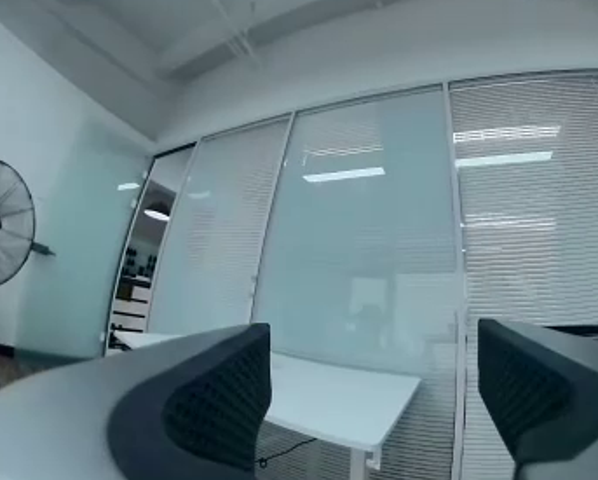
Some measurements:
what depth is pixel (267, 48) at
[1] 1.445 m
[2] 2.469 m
2
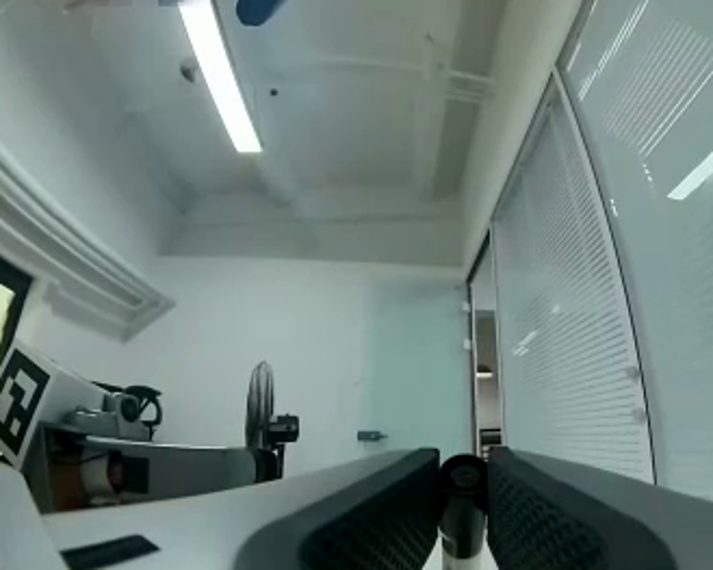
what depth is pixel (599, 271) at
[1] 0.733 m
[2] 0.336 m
1
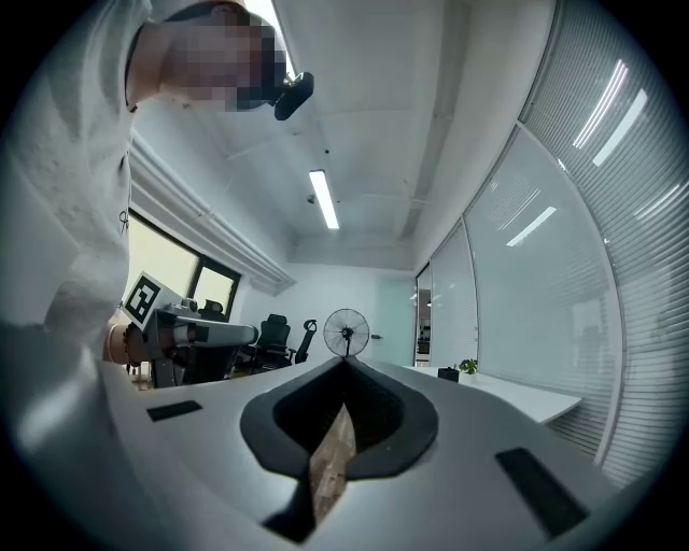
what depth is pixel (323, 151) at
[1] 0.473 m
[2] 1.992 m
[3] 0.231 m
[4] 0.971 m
2
